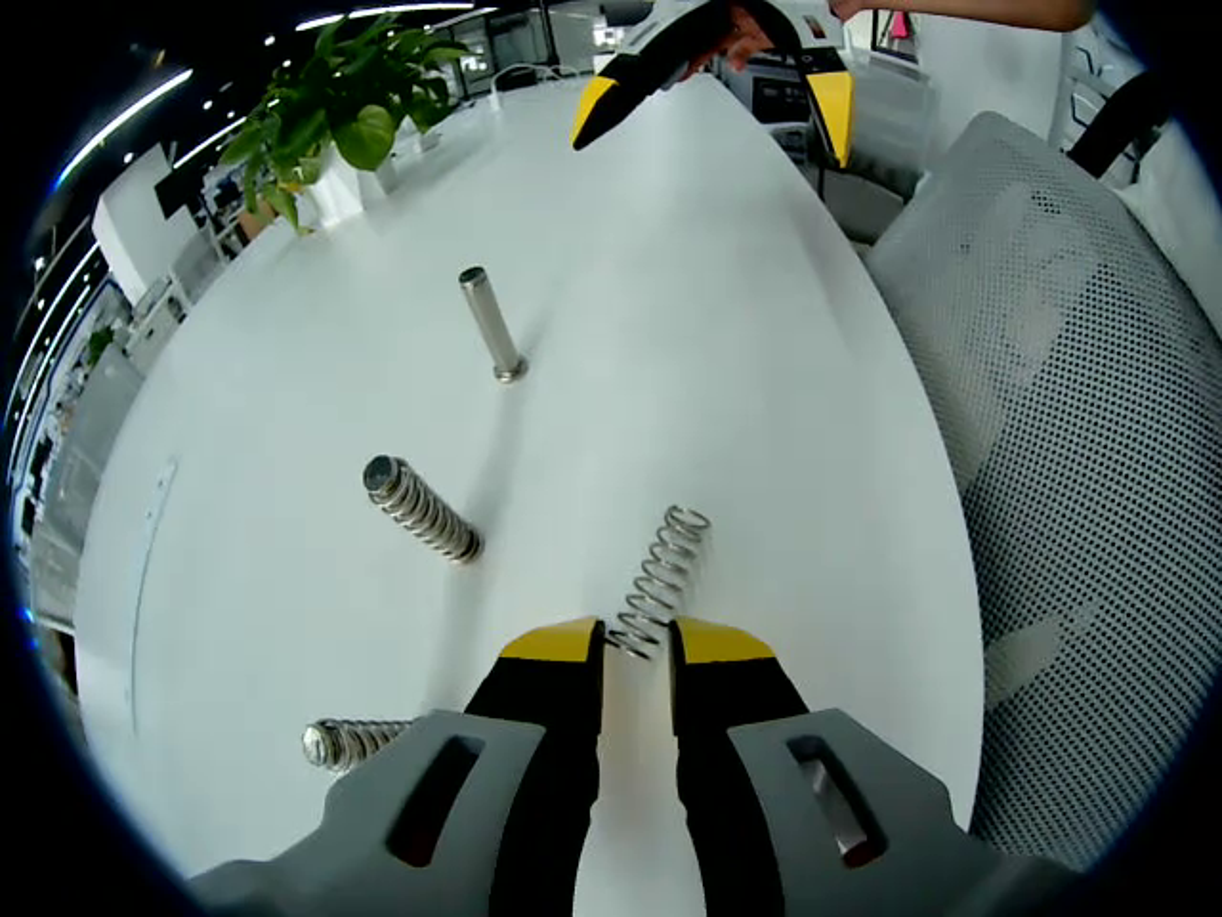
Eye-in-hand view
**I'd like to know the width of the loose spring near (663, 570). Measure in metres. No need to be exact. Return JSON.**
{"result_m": 0.02}

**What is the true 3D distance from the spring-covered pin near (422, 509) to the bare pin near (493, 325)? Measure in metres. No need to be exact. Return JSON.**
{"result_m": 0.09}

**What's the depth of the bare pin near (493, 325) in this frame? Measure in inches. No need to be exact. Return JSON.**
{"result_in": 6}

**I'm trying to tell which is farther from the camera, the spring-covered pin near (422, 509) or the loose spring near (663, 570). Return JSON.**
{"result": "loose spring"}

